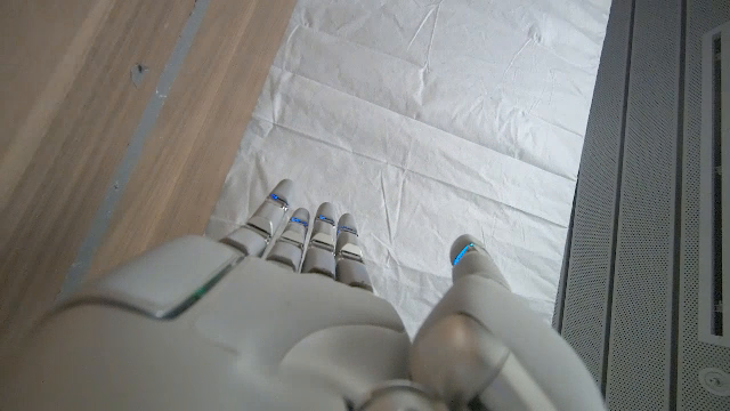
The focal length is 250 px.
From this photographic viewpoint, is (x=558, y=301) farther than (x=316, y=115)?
Yes

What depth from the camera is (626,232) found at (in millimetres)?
1128

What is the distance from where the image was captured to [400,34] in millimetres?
586

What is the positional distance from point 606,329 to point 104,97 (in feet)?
5.380

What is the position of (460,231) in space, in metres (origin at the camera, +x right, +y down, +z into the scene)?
(0.232, 0.042, 0.586)

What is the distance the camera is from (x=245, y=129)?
0.490 meters

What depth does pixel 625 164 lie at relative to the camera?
1.198 m

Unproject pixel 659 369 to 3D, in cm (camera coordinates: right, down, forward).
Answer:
(109.6, 53.3, 92.6)

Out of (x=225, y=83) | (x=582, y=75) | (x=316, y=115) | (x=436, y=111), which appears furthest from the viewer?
(x=582, y=75)

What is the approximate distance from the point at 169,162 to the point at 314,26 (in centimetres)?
43.5

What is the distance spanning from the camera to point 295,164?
0.509m

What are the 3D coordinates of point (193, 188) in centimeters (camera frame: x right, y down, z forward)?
(-23.2, -2.9, 35.1)

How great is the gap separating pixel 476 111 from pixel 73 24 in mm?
668

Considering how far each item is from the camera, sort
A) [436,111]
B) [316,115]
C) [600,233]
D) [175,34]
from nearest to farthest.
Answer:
1. [175,34]
2. [316,115]
3. [436,111]
4. [600,233]

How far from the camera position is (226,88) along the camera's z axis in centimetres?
34.7

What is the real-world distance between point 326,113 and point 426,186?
0.867ft

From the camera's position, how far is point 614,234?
1.164 m

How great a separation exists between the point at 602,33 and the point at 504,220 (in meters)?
0.645

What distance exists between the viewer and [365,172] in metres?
0.545

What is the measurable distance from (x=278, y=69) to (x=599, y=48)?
0.920 metres

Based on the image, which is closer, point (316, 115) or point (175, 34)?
point (175, 34)

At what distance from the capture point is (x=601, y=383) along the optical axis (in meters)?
1.058

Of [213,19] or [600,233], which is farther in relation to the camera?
[600,233]
